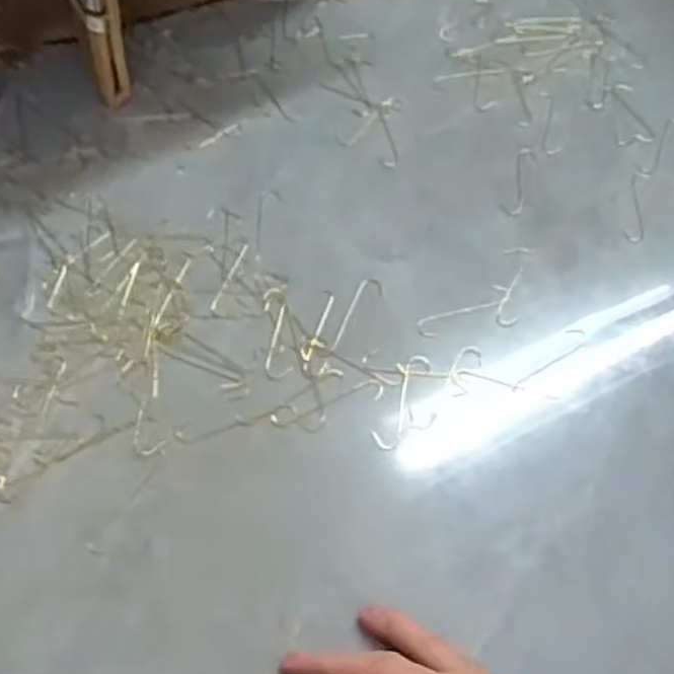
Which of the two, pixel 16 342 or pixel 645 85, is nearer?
pixel 16 342

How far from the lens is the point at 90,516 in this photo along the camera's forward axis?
41.7 centimetres

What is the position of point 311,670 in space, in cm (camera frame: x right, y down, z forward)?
(-1.0, 14.8, 34.0)

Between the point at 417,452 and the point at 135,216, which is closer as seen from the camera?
the point at 417,452

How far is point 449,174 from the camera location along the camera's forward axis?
55.5 cm

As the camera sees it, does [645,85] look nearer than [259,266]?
No

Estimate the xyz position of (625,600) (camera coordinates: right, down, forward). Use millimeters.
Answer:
(144, 132, 367)

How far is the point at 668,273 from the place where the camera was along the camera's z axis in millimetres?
493

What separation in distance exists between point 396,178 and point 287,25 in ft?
0.628

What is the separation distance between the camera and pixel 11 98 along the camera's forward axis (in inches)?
24.51

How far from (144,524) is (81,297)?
0.522ft

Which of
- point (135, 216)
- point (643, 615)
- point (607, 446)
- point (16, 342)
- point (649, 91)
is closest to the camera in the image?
point (643, 615)

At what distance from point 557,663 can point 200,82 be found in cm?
47.7

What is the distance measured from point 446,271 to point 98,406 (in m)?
0.218

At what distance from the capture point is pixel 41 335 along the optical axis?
19.19 inches

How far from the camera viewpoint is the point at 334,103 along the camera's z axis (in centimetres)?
60.7

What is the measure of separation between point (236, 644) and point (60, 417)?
0.164 meters

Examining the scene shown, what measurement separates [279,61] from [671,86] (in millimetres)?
296

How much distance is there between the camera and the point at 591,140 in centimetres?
57.1

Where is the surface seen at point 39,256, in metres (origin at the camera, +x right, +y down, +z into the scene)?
(-0.177, -0.043, 0.527)

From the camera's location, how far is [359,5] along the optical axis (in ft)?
2.242

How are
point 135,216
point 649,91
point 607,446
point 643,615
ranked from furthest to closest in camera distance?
point 649,91, point 135,216, point 607,446, point 643,615

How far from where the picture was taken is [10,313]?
0.499 metres
